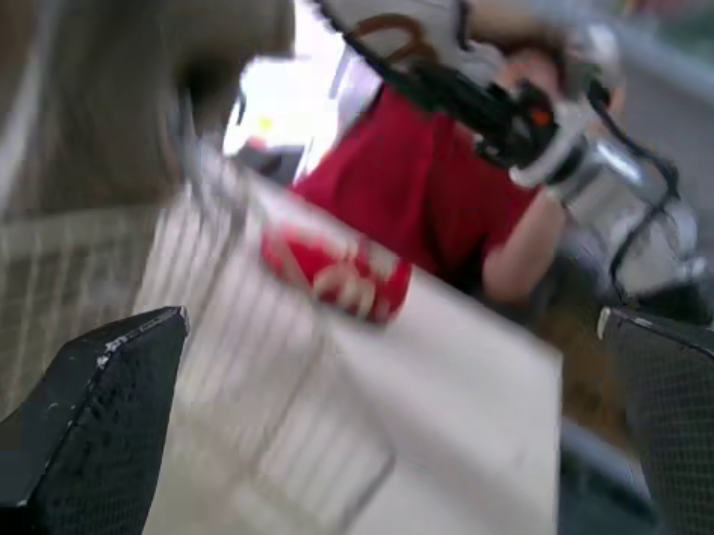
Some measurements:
| 3D dist the spot at (640,250) to the spot at (460,500) | 221mm |
| the spot at (416,225) z-depth | 973mm |
| nearer item, the spot at (197,532) vs the spot at (623,293) | the spot at (197,532) |
| depth of the spot at (214,458) | 360mm |
| direct distance the spot at (168,313)–the spot at (623,293) | 413mm |
| distance camera to the spot at (640,250) | 428mm |
| the spot at (460,500) depth (from camera) | 430mm |
| the spot at (168,313) distance from viewpoint | 96mm |
